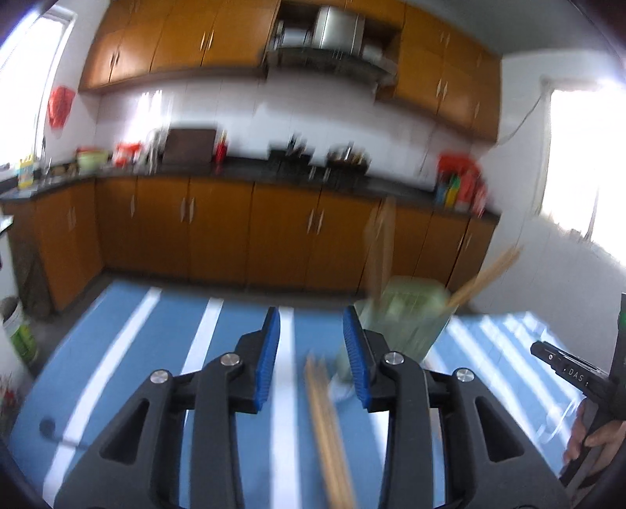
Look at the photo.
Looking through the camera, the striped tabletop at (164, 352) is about 29 cm away.
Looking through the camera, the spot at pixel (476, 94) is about 131 cm away.
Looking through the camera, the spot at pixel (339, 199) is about 136 cm away.
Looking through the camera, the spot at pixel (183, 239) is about 131 cm away.
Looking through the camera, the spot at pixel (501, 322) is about 52 cm away.
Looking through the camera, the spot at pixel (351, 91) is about 158 cm away.
